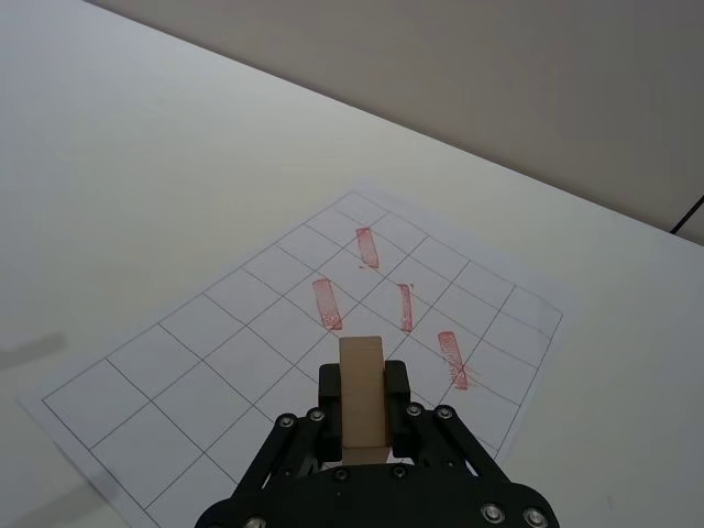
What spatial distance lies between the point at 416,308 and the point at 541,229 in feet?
0.555

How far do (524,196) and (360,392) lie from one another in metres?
0.343

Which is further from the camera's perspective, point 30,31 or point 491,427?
point 30,31

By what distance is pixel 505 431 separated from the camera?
0.266m

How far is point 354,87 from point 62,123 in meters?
0.296

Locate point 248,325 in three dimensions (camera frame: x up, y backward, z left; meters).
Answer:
(-0.040, -0.282, 0.069)

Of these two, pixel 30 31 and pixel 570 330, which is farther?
pixel 30 31

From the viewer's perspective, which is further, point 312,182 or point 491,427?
point 312,182

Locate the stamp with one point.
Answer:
(362,406)

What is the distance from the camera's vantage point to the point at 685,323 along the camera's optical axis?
35.1 cm

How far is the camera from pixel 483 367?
0.291 metres

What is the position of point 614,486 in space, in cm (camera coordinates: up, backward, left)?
(-13.3, -25.6, -15.6)

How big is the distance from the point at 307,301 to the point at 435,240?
0.416ft

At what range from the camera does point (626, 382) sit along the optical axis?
0.305 m

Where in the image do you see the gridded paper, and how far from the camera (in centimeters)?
(208,341), 27.1 centimeters

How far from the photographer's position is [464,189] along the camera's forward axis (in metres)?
0.421

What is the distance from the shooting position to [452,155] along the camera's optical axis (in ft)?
1.518

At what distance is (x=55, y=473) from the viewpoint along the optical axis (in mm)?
215

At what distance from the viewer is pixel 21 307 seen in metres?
0.267
